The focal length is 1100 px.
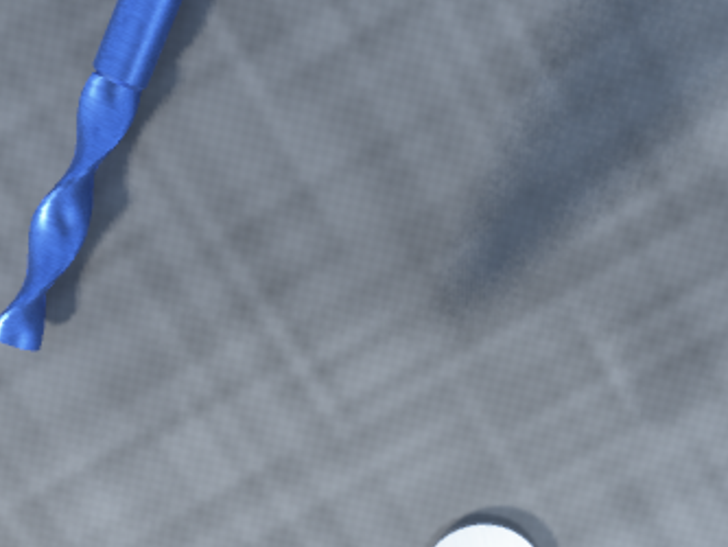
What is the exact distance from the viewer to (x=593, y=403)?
189 mm

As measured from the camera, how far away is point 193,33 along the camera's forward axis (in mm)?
183

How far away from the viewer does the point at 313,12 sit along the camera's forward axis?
181 mm

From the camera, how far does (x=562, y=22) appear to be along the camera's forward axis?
0.178 metres

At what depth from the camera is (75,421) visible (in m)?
0.197

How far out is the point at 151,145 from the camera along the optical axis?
0.612 ft

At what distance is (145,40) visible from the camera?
0.575 ft

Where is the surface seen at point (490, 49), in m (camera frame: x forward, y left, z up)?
(0.179, -0.021, 0.036)

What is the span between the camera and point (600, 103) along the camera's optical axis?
0.589 feet

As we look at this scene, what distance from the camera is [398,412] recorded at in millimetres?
192
